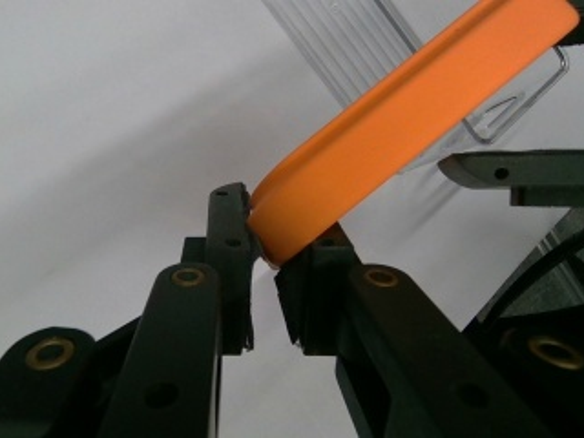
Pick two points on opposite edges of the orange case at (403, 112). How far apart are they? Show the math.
True size ≈ 1.8 cm
Opposite edges: (380, 84), (429, 144)
Apparent size = √((429 − 380)² + (144 − 84)²) = 77 px
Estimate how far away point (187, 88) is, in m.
0.255
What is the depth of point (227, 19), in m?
0.270
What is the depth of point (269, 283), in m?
0.249
